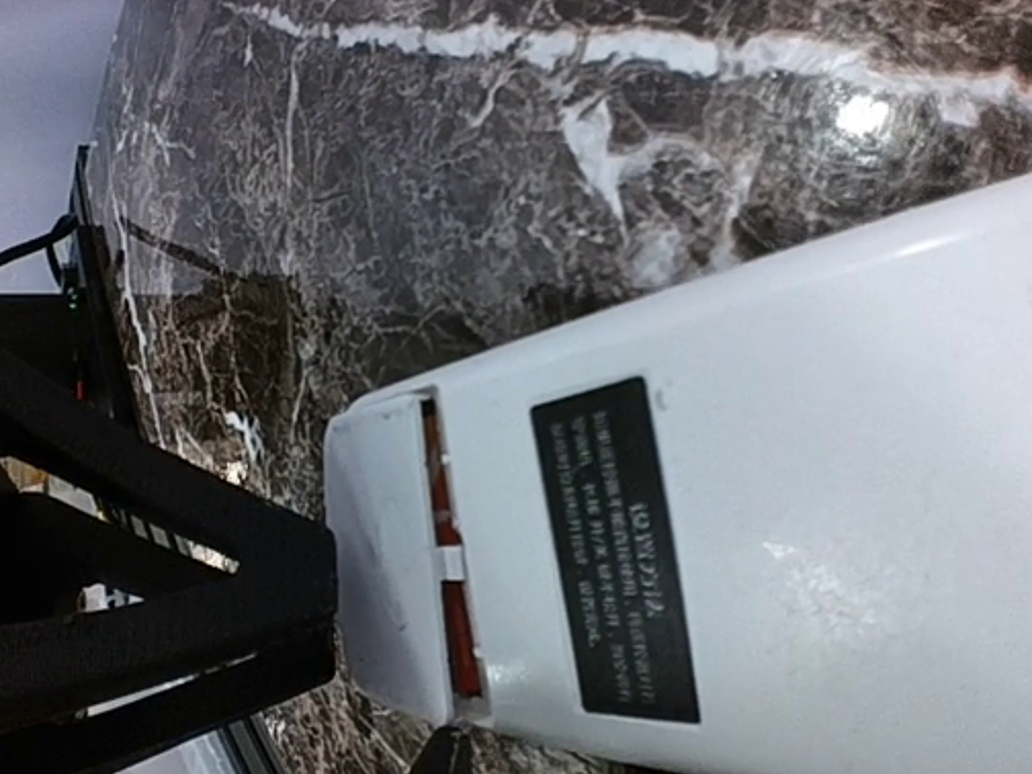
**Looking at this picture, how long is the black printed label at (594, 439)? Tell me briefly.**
Approximately 1.5 inches.

